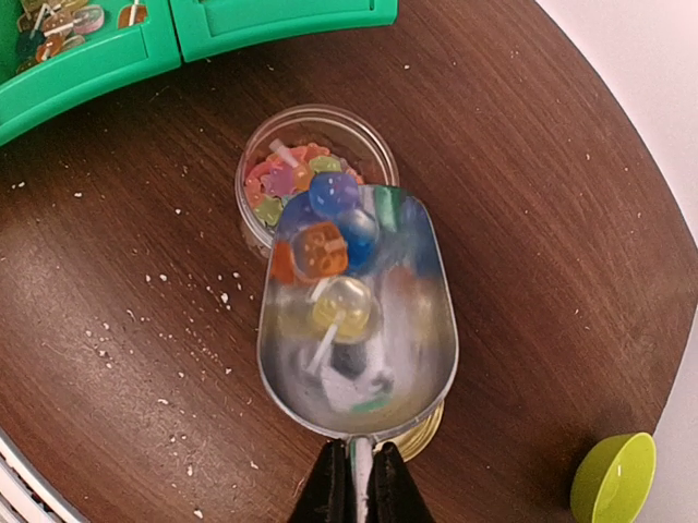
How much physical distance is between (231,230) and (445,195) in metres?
0.156

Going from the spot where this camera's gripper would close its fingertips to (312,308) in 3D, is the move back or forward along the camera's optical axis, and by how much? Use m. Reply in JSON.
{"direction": "forward", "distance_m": 0.024}

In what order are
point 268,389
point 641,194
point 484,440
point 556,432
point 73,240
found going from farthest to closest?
point 641,194, point 556,432, point 484,440, point 73,240, point 268,389

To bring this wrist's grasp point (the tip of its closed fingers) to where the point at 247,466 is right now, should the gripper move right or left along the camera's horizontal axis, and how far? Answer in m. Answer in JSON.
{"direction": "left", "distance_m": 0.069}

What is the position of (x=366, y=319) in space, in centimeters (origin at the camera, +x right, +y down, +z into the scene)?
(0.4, 1.9, 11.7)

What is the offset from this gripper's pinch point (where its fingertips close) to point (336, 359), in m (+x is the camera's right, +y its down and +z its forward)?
(-0.007, -0.025, 0.014)

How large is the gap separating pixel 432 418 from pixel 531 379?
3.94 inches

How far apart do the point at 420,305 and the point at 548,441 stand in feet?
0.849

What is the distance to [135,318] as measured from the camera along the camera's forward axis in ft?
0.635

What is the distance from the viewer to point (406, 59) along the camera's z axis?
0.925ft

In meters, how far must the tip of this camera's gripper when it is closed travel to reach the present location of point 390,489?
0.027

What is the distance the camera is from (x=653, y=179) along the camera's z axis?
0.394 m

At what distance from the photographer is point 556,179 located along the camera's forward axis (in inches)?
12.43

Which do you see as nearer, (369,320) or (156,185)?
(369,320)

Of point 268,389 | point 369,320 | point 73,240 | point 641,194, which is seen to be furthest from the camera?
point 641,194

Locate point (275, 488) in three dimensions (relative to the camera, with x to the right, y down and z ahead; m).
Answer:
(-0.051, 0.147, 0.202)

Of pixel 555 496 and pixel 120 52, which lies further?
pixel 555 496

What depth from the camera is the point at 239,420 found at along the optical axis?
0.204 metres

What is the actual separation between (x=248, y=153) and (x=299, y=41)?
13.7cm

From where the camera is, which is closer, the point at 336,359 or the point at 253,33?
the point at 336,359

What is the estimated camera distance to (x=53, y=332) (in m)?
0.174

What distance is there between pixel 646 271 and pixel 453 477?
335 millimetres

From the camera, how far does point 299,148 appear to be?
193 millimetres

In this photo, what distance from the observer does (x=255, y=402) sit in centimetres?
20.8

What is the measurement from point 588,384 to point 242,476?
12.28 inches

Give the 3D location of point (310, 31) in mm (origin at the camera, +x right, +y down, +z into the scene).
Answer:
(-23, -121, 170)

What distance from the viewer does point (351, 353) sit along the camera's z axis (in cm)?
10.9
